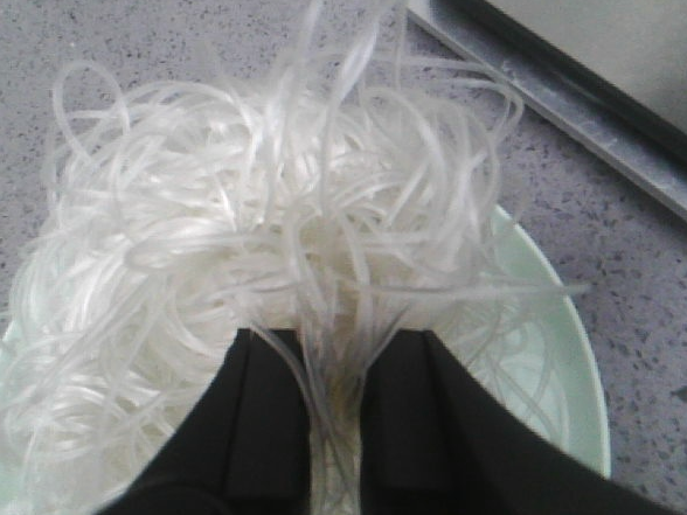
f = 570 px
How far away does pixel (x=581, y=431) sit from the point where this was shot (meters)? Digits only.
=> 0.142
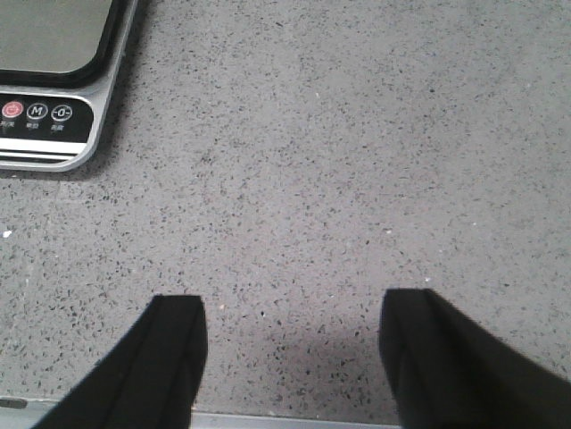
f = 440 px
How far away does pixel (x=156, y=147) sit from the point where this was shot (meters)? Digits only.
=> 0.285
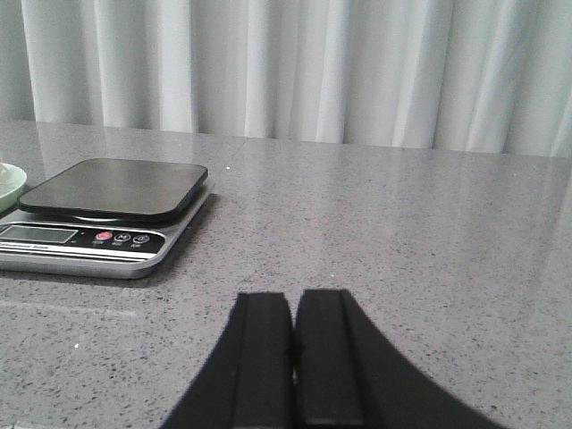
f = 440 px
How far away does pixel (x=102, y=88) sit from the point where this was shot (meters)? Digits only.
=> 0.796
